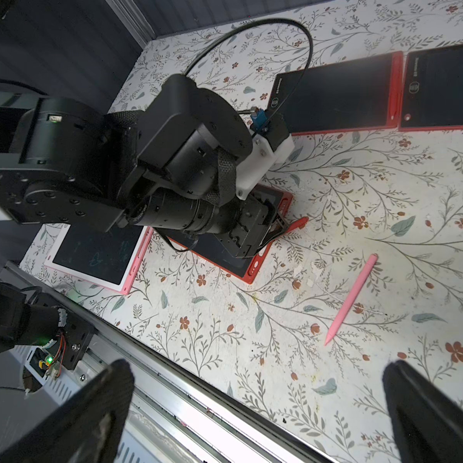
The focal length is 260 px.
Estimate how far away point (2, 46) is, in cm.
56.8
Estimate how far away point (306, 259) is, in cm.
35.7
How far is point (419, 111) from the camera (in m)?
0.365
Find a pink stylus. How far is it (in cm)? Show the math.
Location: (362, 278)
Opposite edges: (325, 344), (376, 254)
Apparent size = sqrt((376 - 325)^2 + (344 - 254)^2) = 103 px
Real size ≈ 12.1 cm
Depth = focal length * real size / apparent size = 260 * 12.1 / 103 = 30.5 cm
